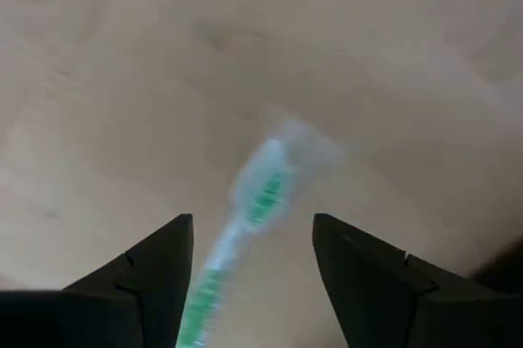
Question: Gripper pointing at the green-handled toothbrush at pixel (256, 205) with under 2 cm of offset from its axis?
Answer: Yes

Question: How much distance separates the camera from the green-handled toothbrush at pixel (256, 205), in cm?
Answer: 14.0 cm

